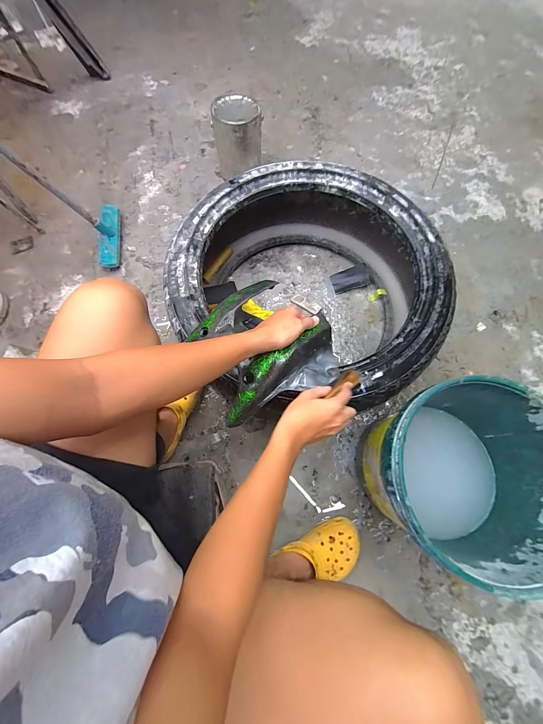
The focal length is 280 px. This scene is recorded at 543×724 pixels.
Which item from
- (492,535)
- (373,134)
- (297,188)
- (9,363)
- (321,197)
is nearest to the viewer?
(9,363)

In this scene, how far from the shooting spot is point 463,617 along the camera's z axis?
62.2 centimetres

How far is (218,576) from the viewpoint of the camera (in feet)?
0.865

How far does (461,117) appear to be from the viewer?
119.7cm

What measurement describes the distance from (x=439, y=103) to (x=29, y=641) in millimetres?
1900

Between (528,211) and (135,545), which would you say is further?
(528,211)

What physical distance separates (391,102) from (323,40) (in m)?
0.577

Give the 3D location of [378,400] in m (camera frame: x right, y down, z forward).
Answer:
(0.210, 0.075, 0.543)

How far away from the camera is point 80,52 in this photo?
1.169 m

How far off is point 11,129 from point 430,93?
1.859 m

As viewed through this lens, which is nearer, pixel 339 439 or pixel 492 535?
pixel 492 535

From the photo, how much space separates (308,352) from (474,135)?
1.408 metres

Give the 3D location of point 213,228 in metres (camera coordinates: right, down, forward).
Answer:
(-0.145, -0.331, 0.688)

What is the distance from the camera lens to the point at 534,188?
106.3cm

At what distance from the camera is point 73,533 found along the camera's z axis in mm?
188

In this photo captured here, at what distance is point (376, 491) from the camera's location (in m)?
0.593

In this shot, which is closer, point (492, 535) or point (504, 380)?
point (504, 380)

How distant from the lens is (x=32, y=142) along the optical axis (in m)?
1.148

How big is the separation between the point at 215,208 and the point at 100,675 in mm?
771

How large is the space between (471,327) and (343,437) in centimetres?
54.4

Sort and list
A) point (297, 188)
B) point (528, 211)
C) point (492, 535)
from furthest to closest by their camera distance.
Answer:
1. point (528, 211)
2. point (297, 188)
3. point (492, 535)

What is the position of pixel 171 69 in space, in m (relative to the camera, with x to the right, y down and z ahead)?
(-0.488, -1.432, 1.353)

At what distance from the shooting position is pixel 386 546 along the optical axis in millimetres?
666
